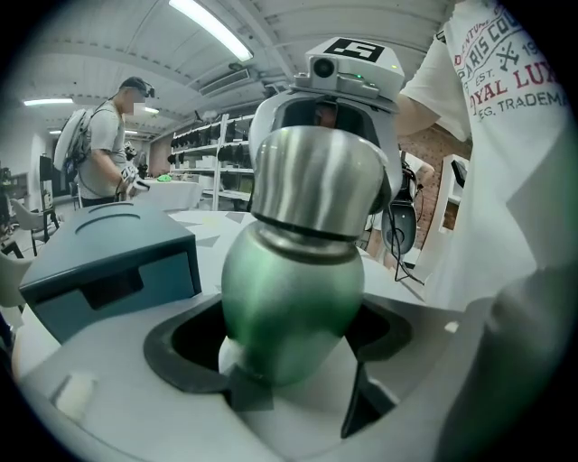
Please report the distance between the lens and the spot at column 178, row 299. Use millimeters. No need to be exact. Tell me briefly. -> The depth is 111 mm.
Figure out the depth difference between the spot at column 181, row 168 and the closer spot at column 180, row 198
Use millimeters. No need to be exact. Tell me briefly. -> It's 1595 mm deeper.
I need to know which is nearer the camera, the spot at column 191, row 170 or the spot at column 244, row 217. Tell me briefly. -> That would be the spot at column 244, row 217.
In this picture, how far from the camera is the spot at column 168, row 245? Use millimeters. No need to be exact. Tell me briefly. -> Roughly 95 mm.
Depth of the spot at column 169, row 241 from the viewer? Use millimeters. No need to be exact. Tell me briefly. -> It's about 95 mm away.
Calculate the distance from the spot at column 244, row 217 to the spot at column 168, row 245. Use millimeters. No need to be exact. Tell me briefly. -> Around 346 mm, point to point.
